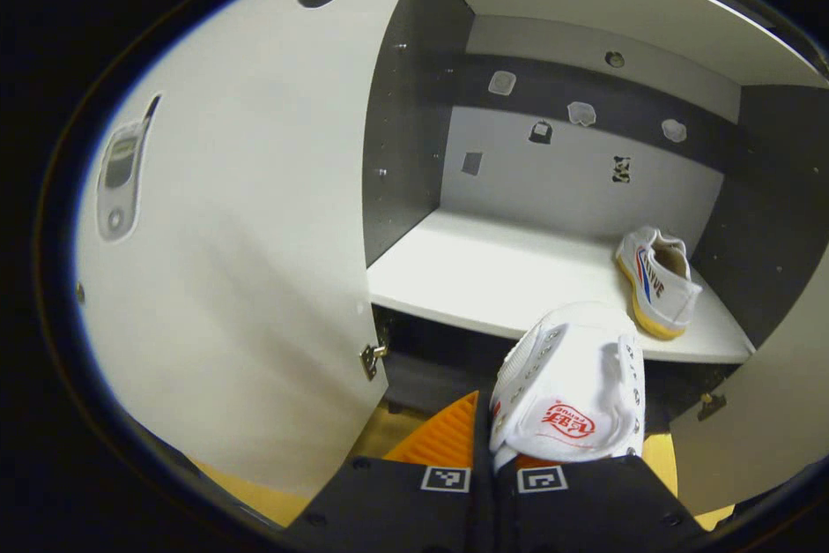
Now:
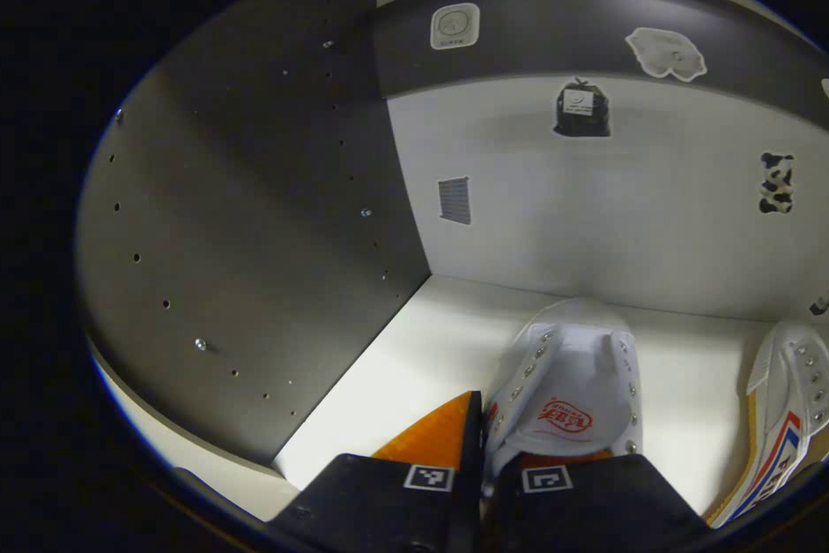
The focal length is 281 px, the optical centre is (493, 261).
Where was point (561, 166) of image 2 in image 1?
[526, 153]
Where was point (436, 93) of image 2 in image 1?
[482, 113]
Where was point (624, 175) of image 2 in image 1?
[551, 159]
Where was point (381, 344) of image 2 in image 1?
[414, 232]
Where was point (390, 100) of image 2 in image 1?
[454, 107]
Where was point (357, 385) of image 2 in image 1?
[405, 247]
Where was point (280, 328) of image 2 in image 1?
[400, 188]
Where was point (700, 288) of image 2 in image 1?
[586, 218]
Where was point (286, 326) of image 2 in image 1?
[402, 189]
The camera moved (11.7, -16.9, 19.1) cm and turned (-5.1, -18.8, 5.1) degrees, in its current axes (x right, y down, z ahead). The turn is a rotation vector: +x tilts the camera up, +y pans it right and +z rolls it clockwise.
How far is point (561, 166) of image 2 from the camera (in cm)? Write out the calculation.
In image 1: (526, 153)
Lens distortion: too large to triangulate
Depth ≈ 16.7 cm
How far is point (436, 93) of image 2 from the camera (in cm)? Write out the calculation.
In image 1: (482, 113)
Lens distortion: too large to triangulate
Depth ≈ 15.5 cm
